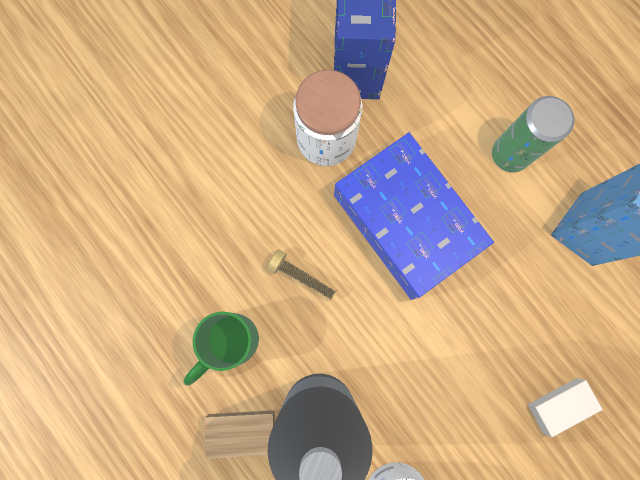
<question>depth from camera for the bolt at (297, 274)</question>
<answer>0.709 meters</answer>
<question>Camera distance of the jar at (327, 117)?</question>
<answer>0.625 meters</answer>
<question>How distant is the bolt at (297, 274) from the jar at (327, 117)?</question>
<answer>0.200 meters</answer>
